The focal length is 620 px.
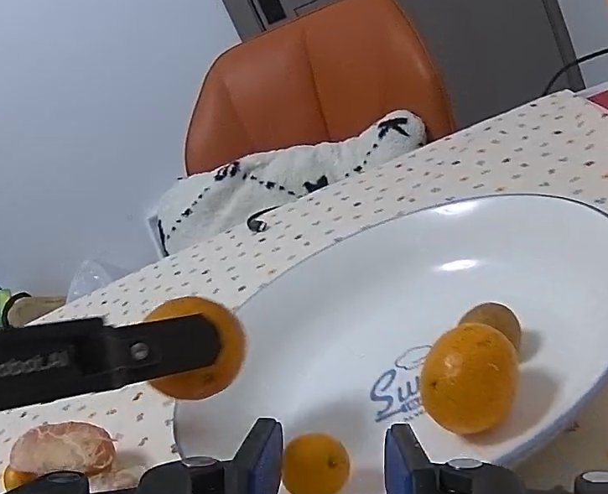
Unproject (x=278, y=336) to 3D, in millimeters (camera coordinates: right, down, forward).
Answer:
(-13, 47, 324)

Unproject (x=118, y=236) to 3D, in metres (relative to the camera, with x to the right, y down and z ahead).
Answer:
(-0.591, -0.036, 1.941)

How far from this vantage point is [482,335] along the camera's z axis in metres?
0.211

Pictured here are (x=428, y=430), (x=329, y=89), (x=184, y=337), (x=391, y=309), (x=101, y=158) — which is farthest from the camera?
(x=101, y=158)

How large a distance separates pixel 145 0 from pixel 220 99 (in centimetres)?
82.1

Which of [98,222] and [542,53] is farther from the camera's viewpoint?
[98,222]

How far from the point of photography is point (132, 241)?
194.7cm

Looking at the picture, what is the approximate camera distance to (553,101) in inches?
21.20

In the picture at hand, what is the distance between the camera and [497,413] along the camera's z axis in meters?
0.205

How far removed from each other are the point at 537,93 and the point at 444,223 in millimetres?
1625

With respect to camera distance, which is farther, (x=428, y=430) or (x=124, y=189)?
(x=124, y=189)

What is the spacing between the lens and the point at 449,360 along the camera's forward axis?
0.688ft

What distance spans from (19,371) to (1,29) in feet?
6.292

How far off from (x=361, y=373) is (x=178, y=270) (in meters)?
0.326

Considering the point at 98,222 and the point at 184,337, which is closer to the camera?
the point at 184,337

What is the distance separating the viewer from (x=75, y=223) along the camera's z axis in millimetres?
1923

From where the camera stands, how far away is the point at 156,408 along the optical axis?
1.180 feet

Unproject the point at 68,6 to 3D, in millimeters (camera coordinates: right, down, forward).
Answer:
(-703, -721, 1677)

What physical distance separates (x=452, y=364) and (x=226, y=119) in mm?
918

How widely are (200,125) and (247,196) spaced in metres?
0.202

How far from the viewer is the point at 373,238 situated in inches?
13.68

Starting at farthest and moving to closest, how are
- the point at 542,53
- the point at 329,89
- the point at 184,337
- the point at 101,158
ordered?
the point at 101,158 > the point at 542,53 > the point at 329,89 > the point at 184,337

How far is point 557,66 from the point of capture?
1726 mm
